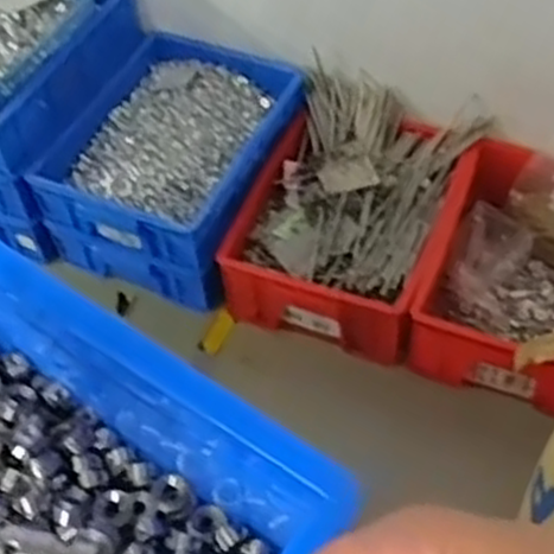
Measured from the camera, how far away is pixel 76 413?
0.48 meters

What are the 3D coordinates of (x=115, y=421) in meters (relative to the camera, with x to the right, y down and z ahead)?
(-0.085, 0.077, 0.478)

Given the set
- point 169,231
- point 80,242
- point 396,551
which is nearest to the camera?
point 396,551

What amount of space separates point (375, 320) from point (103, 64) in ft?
2.35

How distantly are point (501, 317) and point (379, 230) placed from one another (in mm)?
244

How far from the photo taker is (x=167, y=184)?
150.1 centimetres

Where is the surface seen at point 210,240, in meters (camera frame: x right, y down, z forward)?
(-0.104, -0.057, 1.422)

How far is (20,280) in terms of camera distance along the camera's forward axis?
17.77 inches

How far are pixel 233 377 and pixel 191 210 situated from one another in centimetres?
28.7

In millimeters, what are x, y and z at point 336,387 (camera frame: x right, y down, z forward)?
(99, 185, 1496)

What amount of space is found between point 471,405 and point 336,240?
34.2 cm

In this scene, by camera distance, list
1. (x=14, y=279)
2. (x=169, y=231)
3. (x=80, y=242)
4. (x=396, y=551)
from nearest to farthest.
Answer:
(x=396, y=551), (x=14, y=279), (x=169, y=231), (x=80, y=242)

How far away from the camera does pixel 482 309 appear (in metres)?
1.45

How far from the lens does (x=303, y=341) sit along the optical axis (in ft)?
4.86

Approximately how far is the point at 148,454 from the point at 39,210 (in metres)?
1.14

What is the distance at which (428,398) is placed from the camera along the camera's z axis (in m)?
1.45

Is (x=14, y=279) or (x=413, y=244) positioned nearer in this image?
(x=14, y=279)

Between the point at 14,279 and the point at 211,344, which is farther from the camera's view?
the point at 211,344

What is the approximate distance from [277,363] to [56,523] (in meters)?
1.07

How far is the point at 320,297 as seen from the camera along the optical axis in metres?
1.36

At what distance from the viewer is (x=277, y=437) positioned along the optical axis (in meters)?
0.38

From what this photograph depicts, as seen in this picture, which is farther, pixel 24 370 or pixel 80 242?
pixel 80 242

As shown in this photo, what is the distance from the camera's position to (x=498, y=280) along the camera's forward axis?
5.033 feet
